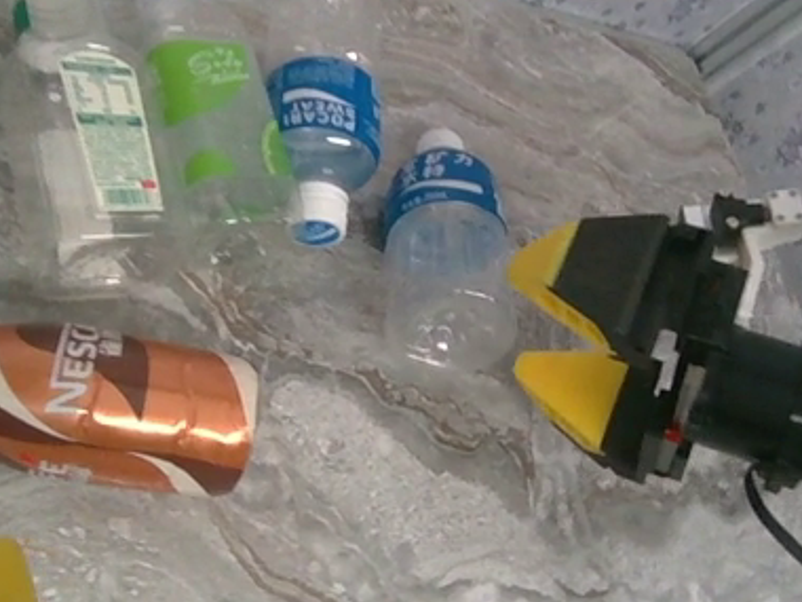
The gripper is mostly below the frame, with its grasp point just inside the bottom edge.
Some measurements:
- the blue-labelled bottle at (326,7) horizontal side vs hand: Left
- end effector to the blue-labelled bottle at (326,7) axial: 39.6 cm
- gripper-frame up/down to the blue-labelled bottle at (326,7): Up: 0.9 cm
